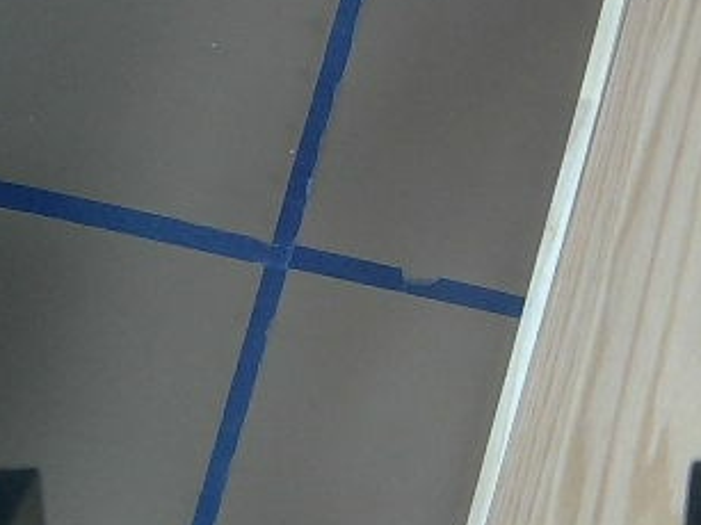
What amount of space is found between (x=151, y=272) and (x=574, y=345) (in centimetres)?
16.6

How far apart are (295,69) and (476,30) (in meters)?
0.076

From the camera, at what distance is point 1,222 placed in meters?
0.385

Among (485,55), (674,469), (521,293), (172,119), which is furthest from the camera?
(521,293)

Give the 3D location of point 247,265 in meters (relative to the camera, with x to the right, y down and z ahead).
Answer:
(-0.040, 0.001, 0.418)

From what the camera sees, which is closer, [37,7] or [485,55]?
[37,7]

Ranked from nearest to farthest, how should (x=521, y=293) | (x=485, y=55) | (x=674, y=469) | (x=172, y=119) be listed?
(x=674, y=469)
(x=172, y=119)
(x=485, y=55)
(x=521, y=293)

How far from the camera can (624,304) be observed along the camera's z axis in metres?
0.398

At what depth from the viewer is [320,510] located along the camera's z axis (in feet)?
1.484

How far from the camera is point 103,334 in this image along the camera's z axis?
0.406m

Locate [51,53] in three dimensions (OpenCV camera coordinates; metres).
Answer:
(-0.108, -0.075, 0.377)

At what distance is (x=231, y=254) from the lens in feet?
1.361

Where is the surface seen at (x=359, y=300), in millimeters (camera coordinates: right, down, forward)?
(3, 15, 436)

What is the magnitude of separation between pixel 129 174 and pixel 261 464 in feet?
0.433

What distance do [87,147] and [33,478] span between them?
266mm

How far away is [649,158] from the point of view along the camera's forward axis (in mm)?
396

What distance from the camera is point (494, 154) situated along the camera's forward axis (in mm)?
441

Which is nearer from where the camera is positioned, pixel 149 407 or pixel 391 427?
pixel 149 407

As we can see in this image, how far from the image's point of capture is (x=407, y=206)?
0.434 meters

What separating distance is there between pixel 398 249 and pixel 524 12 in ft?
0.353

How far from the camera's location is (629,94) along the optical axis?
416mm

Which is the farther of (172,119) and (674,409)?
(172,119)

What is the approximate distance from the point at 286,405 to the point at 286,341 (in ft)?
0.089
